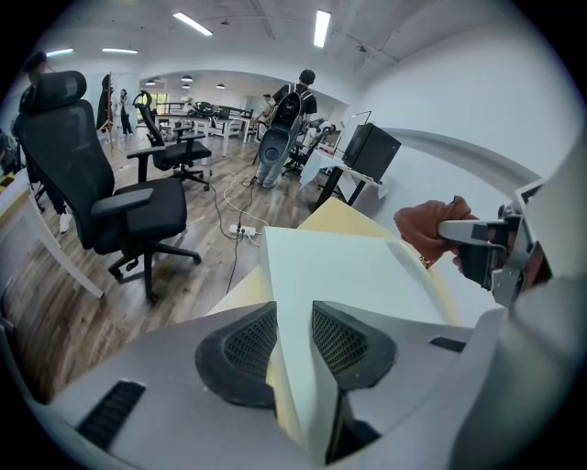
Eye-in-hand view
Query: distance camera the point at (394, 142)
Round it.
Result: about 40 inches
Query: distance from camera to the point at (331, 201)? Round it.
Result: about 19 inches
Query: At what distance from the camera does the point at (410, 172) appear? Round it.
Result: about 46 inches
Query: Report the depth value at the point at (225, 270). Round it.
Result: about 36 inches
